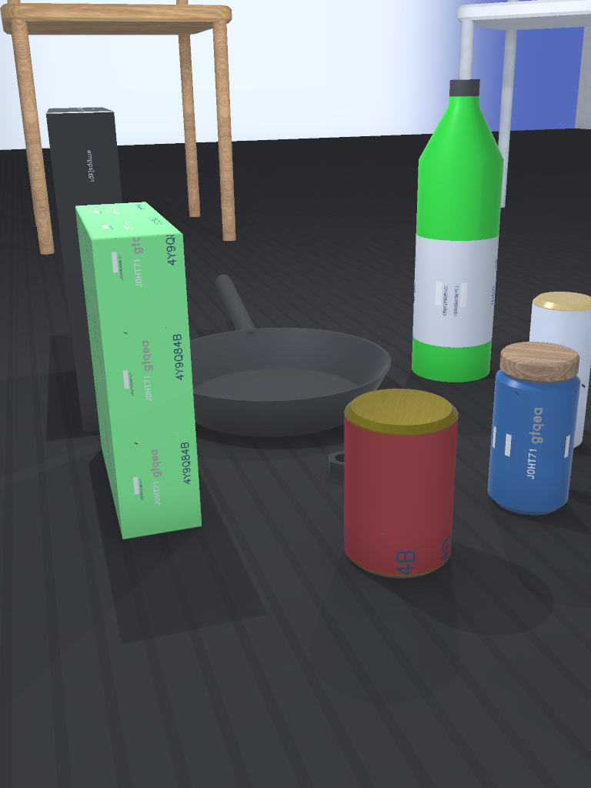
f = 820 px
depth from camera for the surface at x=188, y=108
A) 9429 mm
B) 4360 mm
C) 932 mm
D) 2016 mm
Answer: D
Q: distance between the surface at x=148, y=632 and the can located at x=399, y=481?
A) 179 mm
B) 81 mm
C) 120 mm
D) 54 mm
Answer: A
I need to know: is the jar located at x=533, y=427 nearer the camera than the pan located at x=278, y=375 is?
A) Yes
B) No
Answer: A
